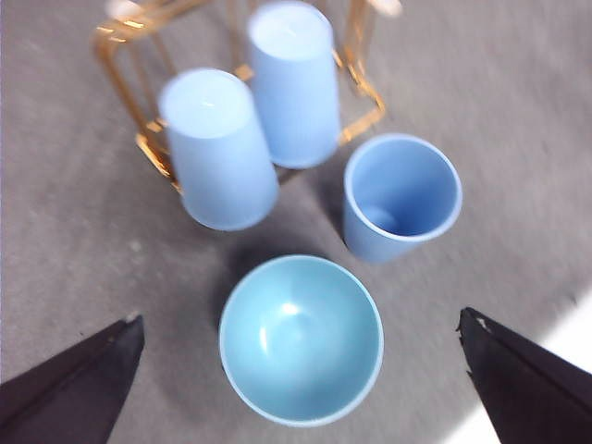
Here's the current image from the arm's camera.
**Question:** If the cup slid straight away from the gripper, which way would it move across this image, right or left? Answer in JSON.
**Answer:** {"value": "right"}

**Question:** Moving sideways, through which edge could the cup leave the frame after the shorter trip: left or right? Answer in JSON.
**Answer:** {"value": "right"}

